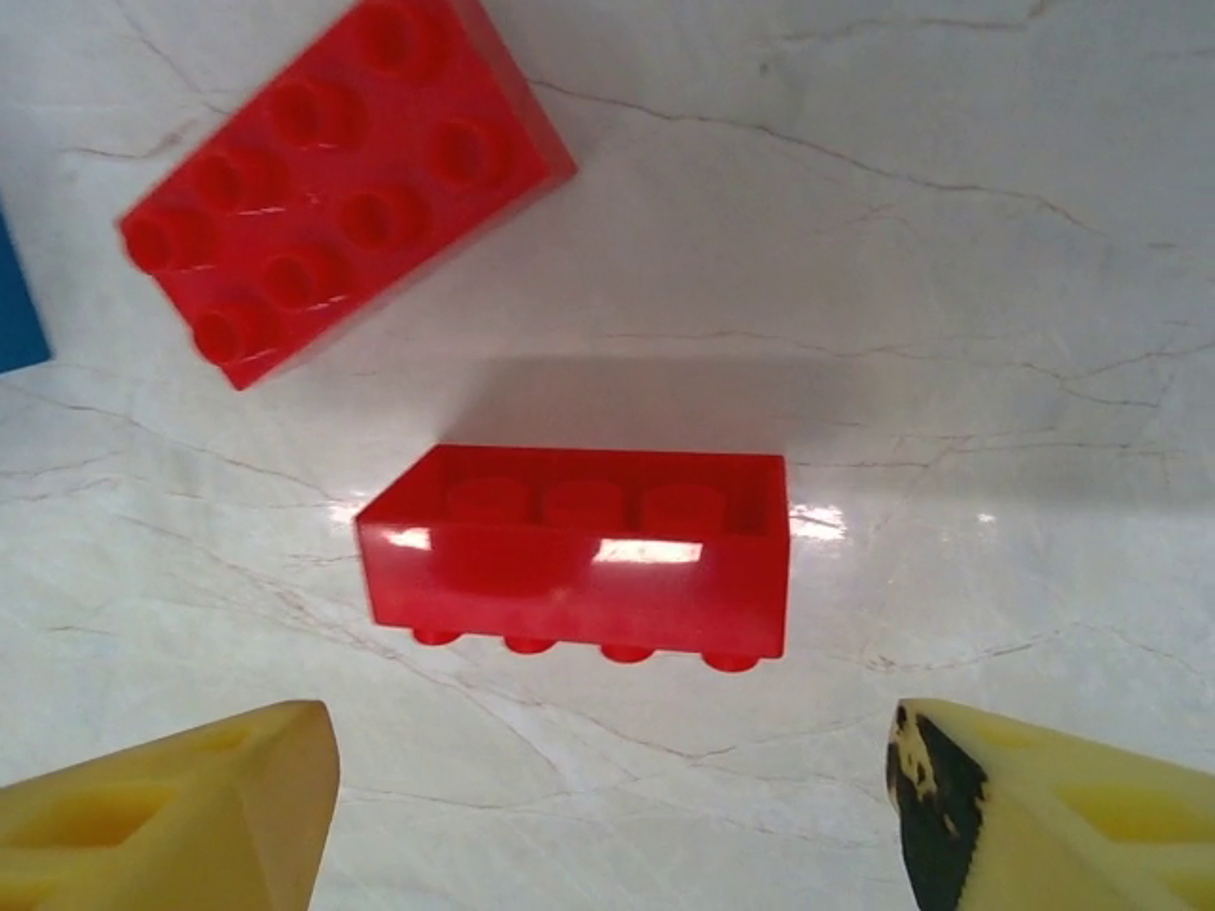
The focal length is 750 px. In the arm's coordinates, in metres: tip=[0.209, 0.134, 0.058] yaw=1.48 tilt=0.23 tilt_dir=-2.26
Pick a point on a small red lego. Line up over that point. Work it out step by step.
Small red lego: at (403, 133)
Where the gripper would land: (634, 652)
Gap right in the picture ≈ -0.033 m
Gap up in the picture ≈ 0.073 m
Picture right, in the arm's axes = (cos(yaw), sin(yaw)) = (cos(1.48), sin(1.48)) = (0.091, 0.996)
Picture up, in the arm's axes = (-sin(yaw), cos(yaw)) = (-0.996, 0.091)
Move = gap right * picture right + gap up * picture up = -0.033 * (0.091, 0.996) + 0.073 * (-0.996, 0.091) = (-0.076, -0.026) m
Target = tip + move = (0.209, 0.134) + (-0.076, -0.026) = (0.133, 0.108) m
Distance to move = sqrt((-0.076)^2 + (-0.026)^2) = 0.080 m
Lined up to begin with (within 0.02 m)? 0.080 >= 0.02, so no
